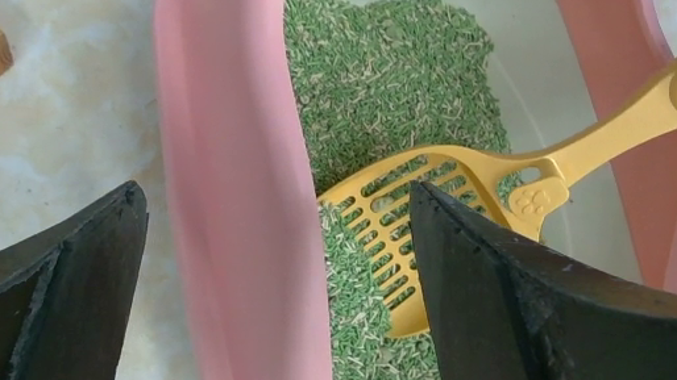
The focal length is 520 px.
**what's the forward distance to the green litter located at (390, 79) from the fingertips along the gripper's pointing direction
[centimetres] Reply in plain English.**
Along the gripper's pointing direction, the green litter located at (390, 79) lies ahead of the fingertips by 16.0 cm.

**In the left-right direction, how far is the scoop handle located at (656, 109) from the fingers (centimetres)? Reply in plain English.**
To line the gripper up with the scoop handle located at (656, 109), it needs to move 18.5 cm to the right.

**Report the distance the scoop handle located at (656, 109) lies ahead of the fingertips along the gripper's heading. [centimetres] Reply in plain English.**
In the gripper's forward direction, the gap from the tips to the scoop handle located at (656, 109) measures 8.8 cm.

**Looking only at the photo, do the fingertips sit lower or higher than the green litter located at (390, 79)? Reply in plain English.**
The fingertips are lower in the photo.

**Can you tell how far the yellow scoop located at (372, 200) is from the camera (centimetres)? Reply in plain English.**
The image puts the yellow scoop located at (372, 200) at a depth of 30.8 cm.

